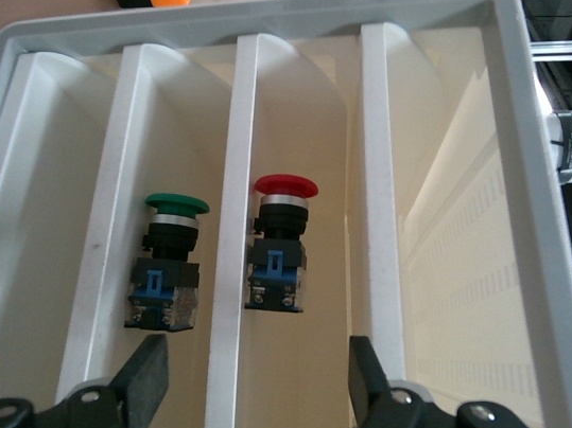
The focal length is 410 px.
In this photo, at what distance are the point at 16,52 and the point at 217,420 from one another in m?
0.234

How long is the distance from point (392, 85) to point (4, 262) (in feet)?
0.799

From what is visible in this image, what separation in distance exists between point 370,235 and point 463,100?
0.460 ft

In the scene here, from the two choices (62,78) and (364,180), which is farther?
(62,78)

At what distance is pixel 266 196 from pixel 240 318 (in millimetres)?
82

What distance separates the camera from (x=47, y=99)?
0.249 m

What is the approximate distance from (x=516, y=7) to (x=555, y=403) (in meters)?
0.178

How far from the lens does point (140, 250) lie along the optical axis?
0.239 metres

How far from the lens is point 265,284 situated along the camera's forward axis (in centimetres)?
22.7

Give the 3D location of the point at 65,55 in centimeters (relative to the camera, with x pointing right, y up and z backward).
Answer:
(-13.4, 9.6, -24.6)

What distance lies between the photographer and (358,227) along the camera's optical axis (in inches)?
8.09

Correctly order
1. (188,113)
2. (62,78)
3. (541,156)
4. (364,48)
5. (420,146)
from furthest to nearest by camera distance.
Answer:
(420,146)
(188,113)
(62,78)
(364,48)
(541,156)

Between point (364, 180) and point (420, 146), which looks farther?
point (420, 146)

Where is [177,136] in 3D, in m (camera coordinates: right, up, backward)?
(-0.077, 0.055, -0.290)

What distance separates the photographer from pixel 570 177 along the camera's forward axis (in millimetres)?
579

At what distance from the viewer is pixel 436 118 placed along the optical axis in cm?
28.9

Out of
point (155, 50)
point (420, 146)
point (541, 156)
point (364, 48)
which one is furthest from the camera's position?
point (420, 146)

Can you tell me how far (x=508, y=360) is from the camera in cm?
20.1

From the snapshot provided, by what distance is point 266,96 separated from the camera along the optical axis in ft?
0.849

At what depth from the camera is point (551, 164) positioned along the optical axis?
17.3cm

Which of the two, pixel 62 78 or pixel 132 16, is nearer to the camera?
pixel 132 16

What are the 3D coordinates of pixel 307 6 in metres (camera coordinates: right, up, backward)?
(0.011, 0.110, -0.216)

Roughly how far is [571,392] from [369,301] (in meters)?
0.076
